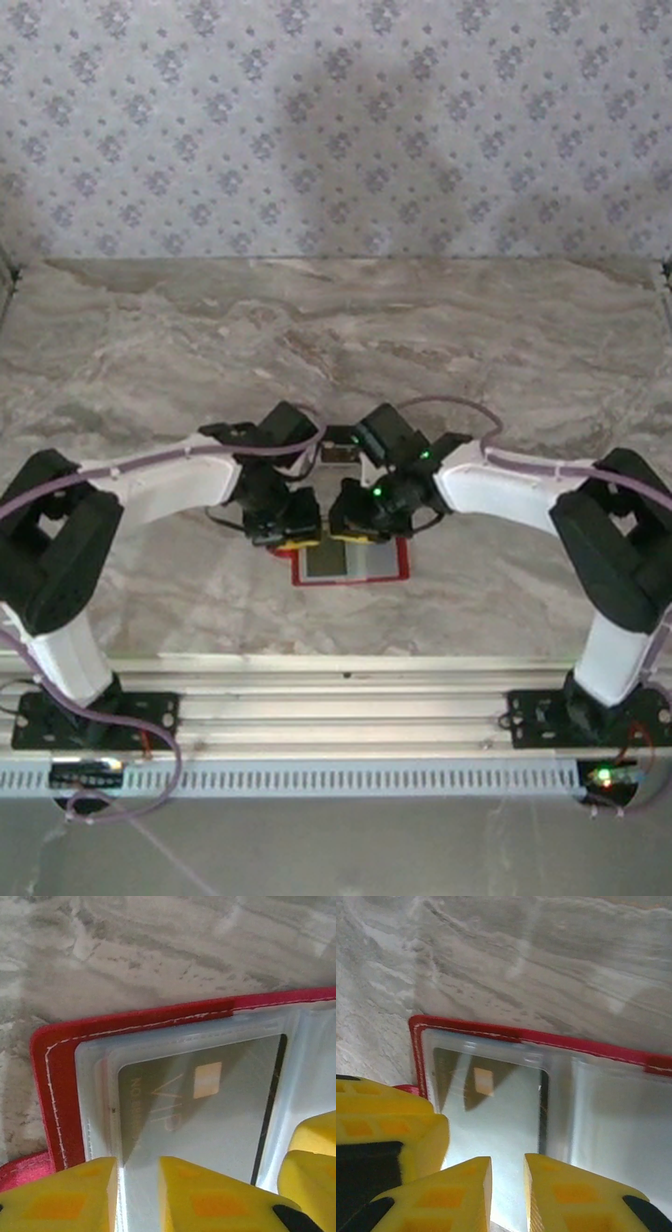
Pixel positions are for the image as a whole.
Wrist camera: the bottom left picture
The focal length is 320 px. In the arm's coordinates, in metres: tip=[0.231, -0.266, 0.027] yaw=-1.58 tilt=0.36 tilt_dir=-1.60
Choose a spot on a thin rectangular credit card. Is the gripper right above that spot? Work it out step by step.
Thin rectangular credit card: at (193, 1111)
Going straight down, the gripper lands at: (131, 1161)
Gap right in the picture ~ 0.021 m
Gap up in the picture ~ 0.013 m
Picture right, in the arm's axes = (cos(yaw), sin(yaw)) = (cos(-1.58), sin(-1.58)) = (-0.009, -1.000)
Picture up, in the arm's axes = (-sin(yaw), cos(yaw)) = (1.000, -0.009)
Move = gap right * picture right + gap up * picture up = 0.021 * (-0.009, -1.000) + 0.013 * (1.000, -0.009) = (0.013, -0.021) m
New position = tip + move = (0.231, -0.266) + (0.013, -0.021) = (0.244, -0.287) m
Length of the move = sqrt(0.013**2 + (-0.021)**2) = 0.025 m
Lined up (within 0.02 m)? 0.025 >= 0.02, so no
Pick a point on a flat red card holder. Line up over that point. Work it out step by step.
Flat red card holder: at (59, 1079)
Going straight down, the gripper lands at: (131, 1161)
Gap right in the picture ~ -0.017 m
Gap up in the picture ~ 0.030 m
Picture right, in the arm's axes = (cos(yaw), sin(yaw)) = (cos(-1.58), sin(-1.58)) = (-0.009, -1.000)
Picture up, in the arm's axes = (-sin(yaw), cos(yaw)) = (1.000, -0.009)
Move = gap right * picture right + gap up * picture up = -0.017 * (-0.009, -1.000) + 0.030 * (1.000, -0.009) = (0.030, 0.017) m
New position = tip + move = (0.231, -0.266) + (0.030, 0.017) = (0.261, -0.249) m
Length of the move = sqrt(0.030**2 + 0.017**2) = 0.034 m
Lined up to begin with (within 0.02 m)? 0.034 >= 0.02, so no
